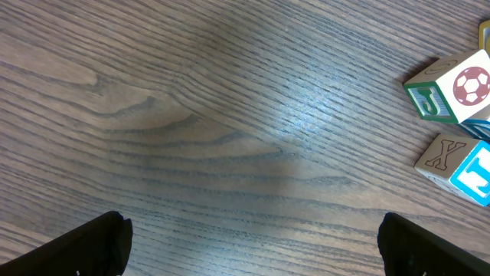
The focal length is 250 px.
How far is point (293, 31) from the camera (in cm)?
16.0
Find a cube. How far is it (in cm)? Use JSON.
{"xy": [448, 90], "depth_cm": 13.7}
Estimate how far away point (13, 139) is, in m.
0.167
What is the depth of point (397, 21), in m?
0.160
